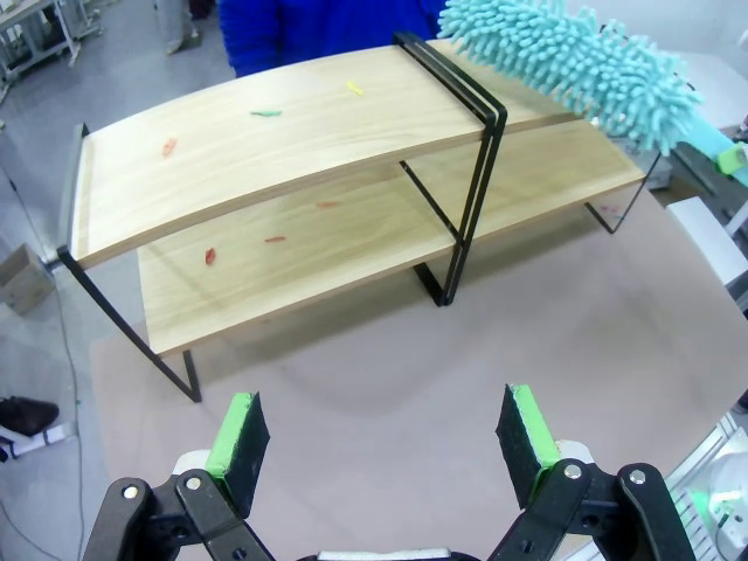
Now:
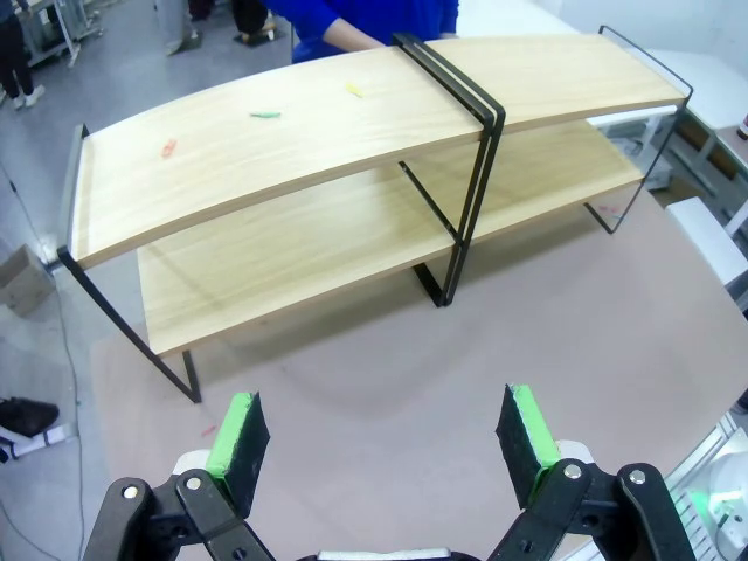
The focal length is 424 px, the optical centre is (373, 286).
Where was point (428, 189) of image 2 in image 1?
[429, 189]
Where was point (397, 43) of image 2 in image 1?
[399, 42]
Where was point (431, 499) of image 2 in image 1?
[432, 499]
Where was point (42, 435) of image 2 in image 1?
[42, 434]
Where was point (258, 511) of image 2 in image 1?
[258, 511]
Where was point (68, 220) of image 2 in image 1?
[68, 219]
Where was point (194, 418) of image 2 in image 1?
[194, 418]
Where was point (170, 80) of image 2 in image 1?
[170, 78]
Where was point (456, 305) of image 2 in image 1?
[457, 305]
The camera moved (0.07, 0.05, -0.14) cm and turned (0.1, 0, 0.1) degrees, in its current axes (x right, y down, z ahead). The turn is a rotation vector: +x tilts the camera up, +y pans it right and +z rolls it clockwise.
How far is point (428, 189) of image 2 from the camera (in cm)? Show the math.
In image 1: (429, 189)
Lens distortion: small
With the camera's turn undone = (429, 189) rotated by (-0.1, 0, -0.1) degrees = (429, 190)
Shift in x = 429 - 428 = 1 px, too small to triangulate
Depth ≈ 58.8 cm
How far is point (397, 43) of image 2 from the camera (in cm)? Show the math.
In image 1: (399, 42)
Lens distortion: too large to triangulate
Depth ≈ 46.8 cm
